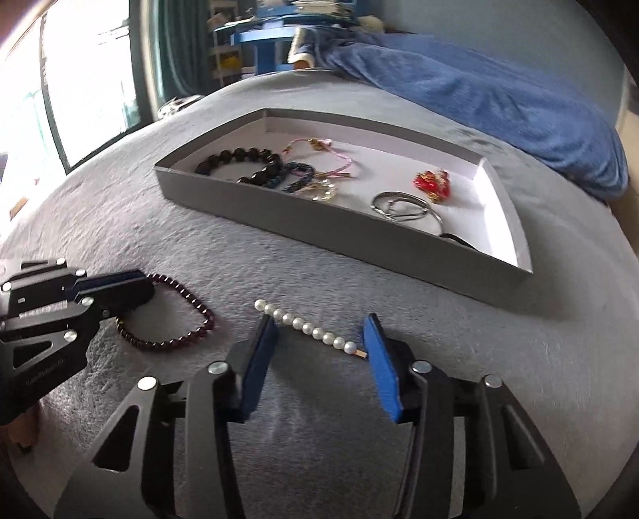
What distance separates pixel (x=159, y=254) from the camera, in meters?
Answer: ~0.149 m
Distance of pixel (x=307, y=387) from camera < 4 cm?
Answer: no
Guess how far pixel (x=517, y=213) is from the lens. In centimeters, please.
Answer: ~21.7 cm
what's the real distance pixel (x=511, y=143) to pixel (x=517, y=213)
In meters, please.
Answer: ~0.568 m
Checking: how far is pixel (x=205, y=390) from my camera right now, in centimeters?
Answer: ~6.2 cm
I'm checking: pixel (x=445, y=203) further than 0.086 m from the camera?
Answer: yes
